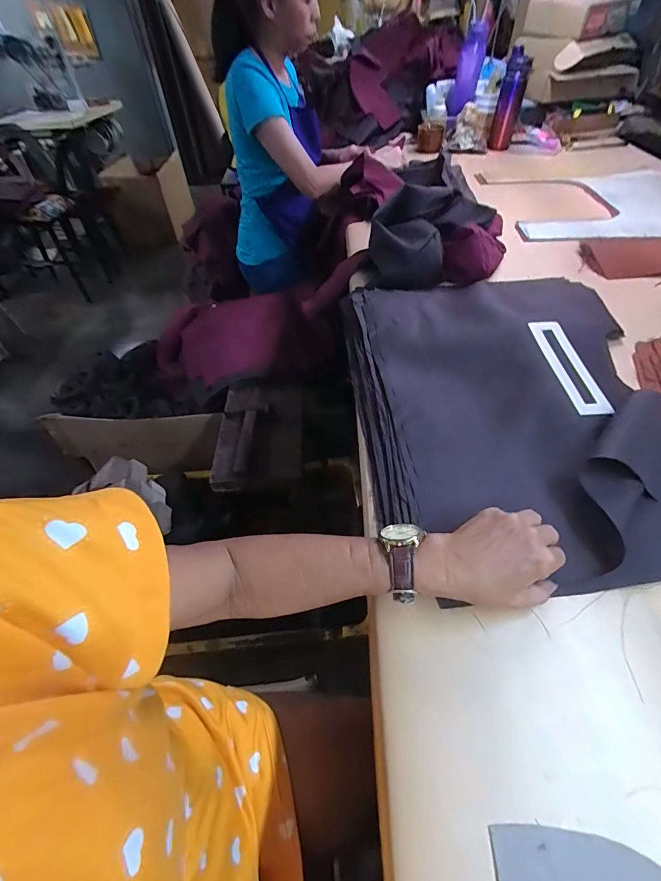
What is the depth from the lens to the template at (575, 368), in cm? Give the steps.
Edge pixels: (538, 321), (599, 415)
Real size across the line of sight ≈ 13.6 cm
Size in pixels = √((599 - 538)² + (415 - 321)²) = 112 px
Focal length ≈ 390 px
Distance from the camera = focal length × real size / size in pixels = 390 × 13.6 / 112 = 47.4 cm
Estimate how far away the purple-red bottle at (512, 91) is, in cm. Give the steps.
Edge pixels: (523, 46), (495, 150)
Real size across the line of sight ≈ 33.3 cm
Size in pixels = √((523 - 495)² + (150 - 46)²) = 108 px
Distance from the camera = focal length × real size / size in pixels = 390 × 33.3 / 108 = 120.2 cm
